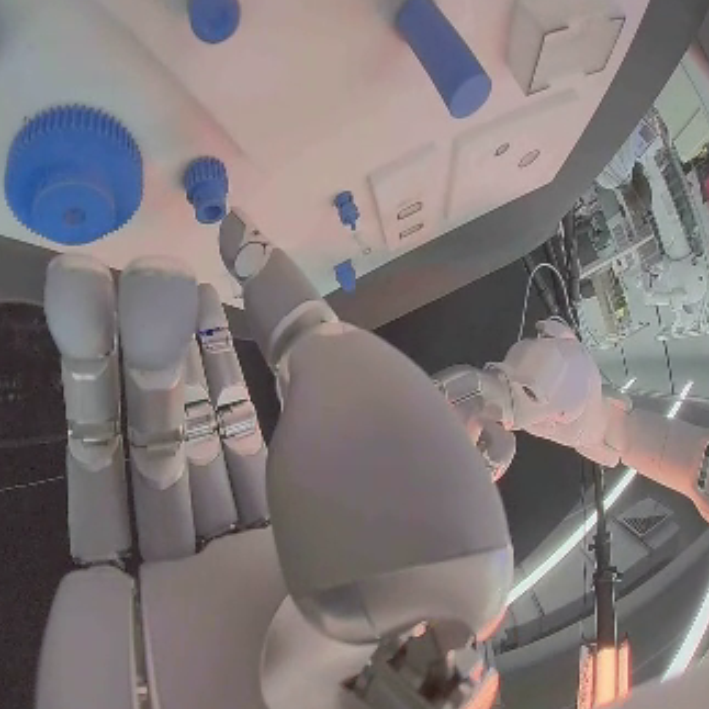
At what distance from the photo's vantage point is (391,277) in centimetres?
42.4

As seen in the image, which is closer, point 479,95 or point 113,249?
point 479,95

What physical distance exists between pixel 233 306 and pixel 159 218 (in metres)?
0.164

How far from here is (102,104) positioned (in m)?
0.065

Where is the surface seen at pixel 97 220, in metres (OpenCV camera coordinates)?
(-0.103, -0.045, 0.086)

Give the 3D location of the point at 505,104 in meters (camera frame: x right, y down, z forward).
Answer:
(0.109, -0.132, 0.164)

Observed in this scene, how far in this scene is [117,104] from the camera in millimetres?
69

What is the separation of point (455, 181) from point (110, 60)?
23.4 centimetres

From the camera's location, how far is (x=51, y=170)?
0.195 ft

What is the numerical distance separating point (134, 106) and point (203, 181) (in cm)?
4.3

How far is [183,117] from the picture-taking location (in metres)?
0.091

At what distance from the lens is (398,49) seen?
0.095 meters

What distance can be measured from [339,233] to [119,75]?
0.196 meters

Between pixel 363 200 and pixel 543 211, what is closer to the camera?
pixel 363 200

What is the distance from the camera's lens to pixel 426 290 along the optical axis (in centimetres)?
60.4

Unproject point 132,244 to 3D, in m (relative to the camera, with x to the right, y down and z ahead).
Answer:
(-0.129, -0.053, 0.138)

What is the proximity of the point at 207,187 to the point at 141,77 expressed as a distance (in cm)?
5.1

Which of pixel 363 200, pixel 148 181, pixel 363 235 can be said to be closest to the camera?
pixel 148 181

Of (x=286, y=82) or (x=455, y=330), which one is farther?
(x=455, y=330)

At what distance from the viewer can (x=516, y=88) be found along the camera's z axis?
0.151 meters

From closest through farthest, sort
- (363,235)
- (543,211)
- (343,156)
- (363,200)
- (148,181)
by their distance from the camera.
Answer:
(148,181), (343,156), (363,200), (363,235), (543,211)

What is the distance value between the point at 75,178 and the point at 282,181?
11.2 cm

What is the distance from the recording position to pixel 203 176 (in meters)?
0.114
